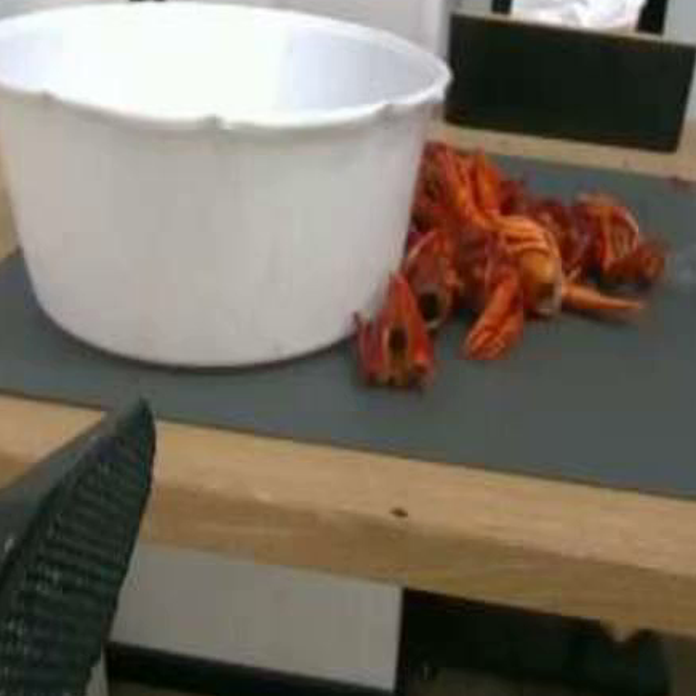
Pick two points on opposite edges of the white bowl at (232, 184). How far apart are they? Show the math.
Real size: about 17.6 cm
Edges: (7, 184), (413, 184)
Size in pixels = 413 - 7 = 406 px
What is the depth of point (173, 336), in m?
0.329
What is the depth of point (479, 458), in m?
0.313
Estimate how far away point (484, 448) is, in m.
0.319
